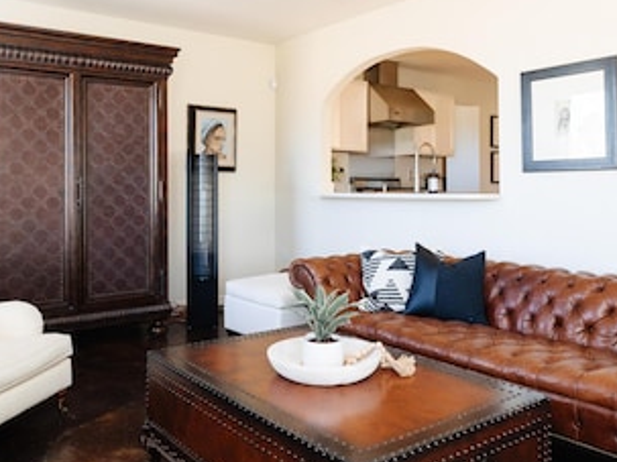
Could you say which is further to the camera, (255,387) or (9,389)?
(9,389)

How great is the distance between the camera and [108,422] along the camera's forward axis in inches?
120

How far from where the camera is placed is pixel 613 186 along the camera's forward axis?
353cm

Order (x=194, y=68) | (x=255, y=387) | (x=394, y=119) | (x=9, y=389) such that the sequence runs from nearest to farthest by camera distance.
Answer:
1. (x=255, y=387)
2. (x=9, y=389)
3. (x=194, y=68)
4. (x=394, y=119)

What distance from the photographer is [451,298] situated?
3554 mm

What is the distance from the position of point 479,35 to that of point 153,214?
8.94 ft

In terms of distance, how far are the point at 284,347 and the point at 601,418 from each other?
1.25 m

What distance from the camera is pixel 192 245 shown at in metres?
4.77

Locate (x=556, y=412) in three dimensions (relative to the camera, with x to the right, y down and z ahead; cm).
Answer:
(100, 73, 259)

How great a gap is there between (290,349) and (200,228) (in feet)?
7.99

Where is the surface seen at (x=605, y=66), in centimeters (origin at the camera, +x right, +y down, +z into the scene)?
(170, -96, 348)

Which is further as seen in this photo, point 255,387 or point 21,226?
point 21,226

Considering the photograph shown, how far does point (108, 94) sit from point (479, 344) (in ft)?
10.0

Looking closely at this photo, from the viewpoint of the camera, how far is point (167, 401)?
2438 mm

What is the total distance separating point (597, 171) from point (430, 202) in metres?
1.29

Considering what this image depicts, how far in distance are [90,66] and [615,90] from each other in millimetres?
3415

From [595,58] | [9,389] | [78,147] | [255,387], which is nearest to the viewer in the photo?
[255,387]

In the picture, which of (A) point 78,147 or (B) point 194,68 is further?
(B) point 194,68

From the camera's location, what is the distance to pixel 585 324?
125 inches

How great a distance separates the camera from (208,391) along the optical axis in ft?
7.17

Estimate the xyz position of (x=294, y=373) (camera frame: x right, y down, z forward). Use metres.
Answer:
(-0.06, 0.51, 2.23)

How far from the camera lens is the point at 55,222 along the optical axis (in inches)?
163

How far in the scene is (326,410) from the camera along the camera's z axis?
6.54 feet
